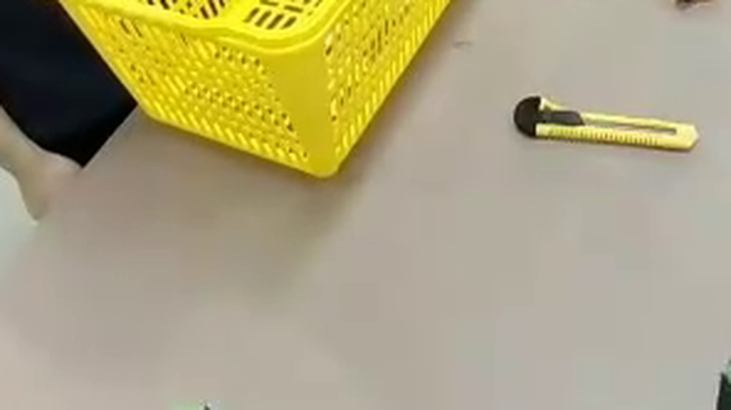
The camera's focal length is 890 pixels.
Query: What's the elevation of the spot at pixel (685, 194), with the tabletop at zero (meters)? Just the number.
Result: 0.000
